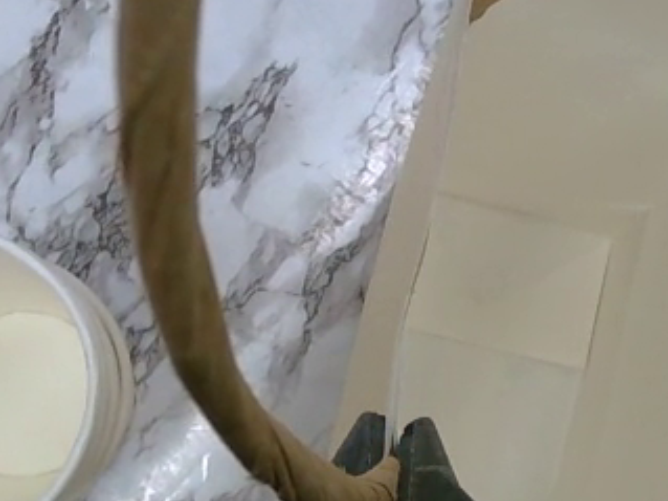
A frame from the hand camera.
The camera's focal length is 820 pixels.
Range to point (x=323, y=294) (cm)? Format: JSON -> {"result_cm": 38.6}
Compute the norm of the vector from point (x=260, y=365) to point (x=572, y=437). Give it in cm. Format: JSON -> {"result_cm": 14.4}
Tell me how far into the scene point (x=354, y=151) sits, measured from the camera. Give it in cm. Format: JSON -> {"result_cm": 40.0}
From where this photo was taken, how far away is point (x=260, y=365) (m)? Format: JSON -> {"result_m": 0.377}
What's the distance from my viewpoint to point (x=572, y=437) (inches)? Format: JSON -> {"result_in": 13.7}
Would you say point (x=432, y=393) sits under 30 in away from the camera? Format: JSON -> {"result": true}
